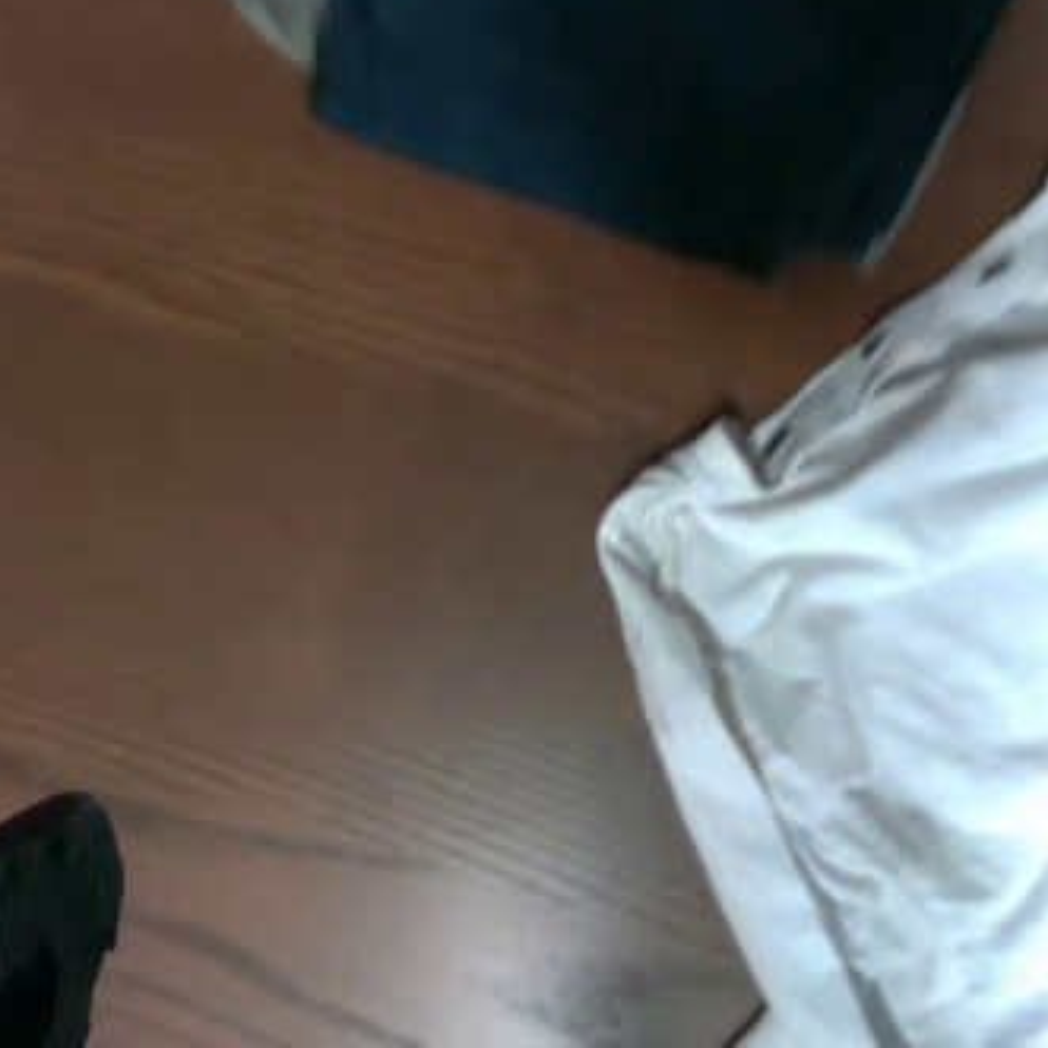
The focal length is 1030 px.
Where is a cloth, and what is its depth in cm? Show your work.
Pixel: (669, 68)
Edges: (315, 91), (957, 91)
Size in the image = 957 − 315 = 642 px
Real size ≈ 23.4 cm
Distance from the camera = focal length × real size / size in the image = 1030 × 23.4 / 642 = 37.5 cm
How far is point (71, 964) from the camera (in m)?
0.09
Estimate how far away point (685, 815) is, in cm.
39.7
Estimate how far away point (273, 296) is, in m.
0.42
